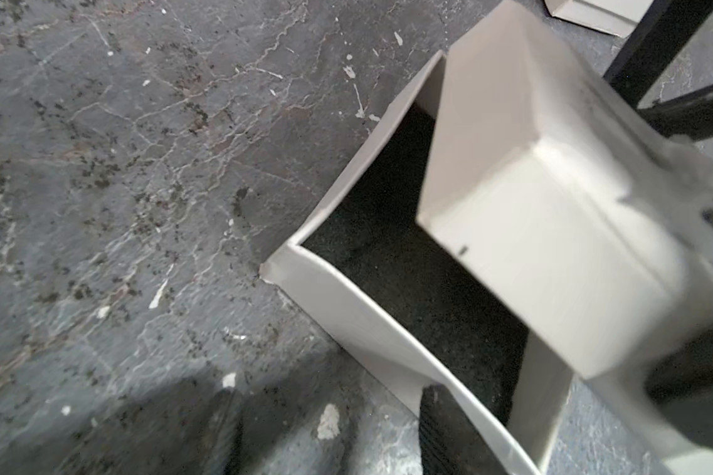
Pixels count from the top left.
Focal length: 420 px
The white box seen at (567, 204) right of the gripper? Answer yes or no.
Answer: yes
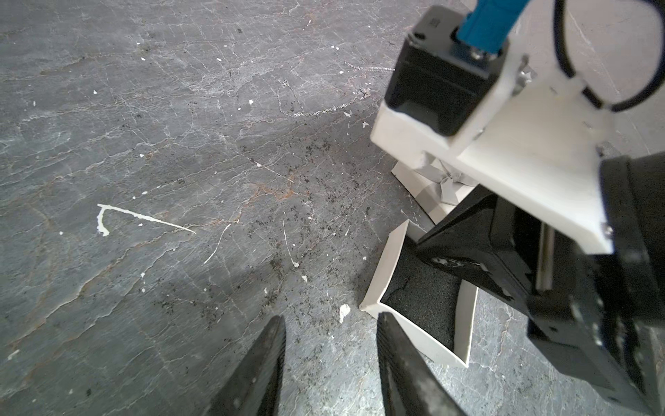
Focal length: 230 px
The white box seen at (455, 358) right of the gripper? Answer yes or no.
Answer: yes
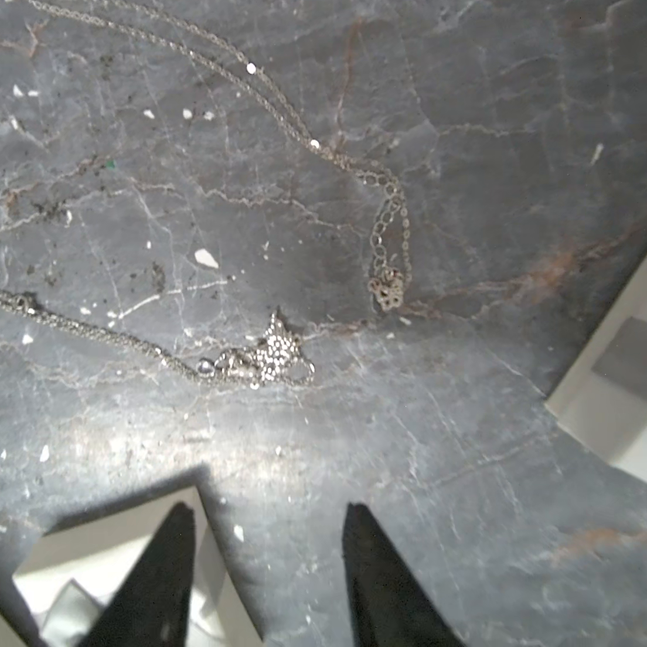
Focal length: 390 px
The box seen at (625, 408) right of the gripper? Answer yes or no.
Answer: yes
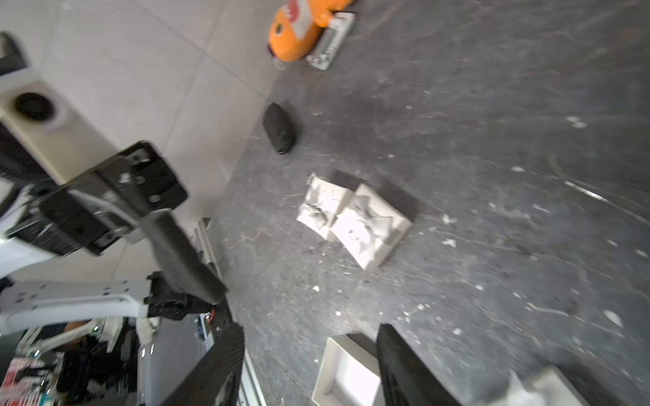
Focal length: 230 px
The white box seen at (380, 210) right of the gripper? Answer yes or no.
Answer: yes
